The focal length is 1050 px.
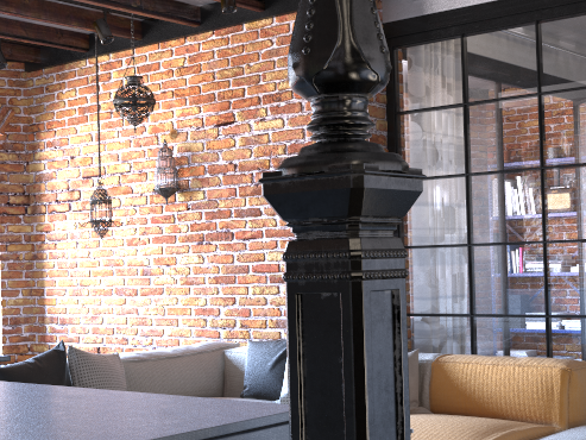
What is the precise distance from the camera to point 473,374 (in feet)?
16.5

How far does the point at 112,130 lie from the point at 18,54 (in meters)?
0.92

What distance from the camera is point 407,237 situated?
5.91 metres

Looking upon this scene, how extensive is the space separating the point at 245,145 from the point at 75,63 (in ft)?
5.52

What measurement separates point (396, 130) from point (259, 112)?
86 centimetres

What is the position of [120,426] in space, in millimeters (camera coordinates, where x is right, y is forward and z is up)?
(-307, 1855, -368)

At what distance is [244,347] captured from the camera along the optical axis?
19.8 ft

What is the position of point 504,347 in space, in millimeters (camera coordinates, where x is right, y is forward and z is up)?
(1098, 5544, -666)

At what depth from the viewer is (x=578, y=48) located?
5335 millimetres

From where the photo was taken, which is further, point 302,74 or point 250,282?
point 250,282

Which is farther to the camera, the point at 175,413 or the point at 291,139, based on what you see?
the point at 291,139

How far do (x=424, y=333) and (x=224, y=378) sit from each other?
3.81 ft

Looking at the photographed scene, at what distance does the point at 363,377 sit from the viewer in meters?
1.62

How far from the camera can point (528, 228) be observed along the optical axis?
216 inches

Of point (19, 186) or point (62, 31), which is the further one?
point (19, 186)

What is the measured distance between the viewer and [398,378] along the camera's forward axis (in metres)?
1.71

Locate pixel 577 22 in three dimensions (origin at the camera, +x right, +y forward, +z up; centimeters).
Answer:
(140, 534, 98)

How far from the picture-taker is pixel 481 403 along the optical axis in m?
4.97

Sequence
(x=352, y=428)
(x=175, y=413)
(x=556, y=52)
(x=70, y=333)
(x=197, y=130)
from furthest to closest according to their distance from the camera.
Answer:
(x=70, y=333) > (x=197, y=130) > (x=556, y=52) > (x=175, y=413) > (x=352, y=428)

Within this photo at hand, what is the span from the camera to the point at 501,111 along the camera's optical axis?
5.58m

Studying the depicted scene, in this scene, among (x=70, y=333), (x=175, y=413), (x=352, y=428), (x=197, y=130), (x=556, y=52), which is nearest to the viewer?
(x=352, y=428)

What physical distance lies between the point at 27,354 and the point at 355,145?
6310mm

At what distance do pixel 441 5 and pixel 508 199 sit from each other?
3.66ft
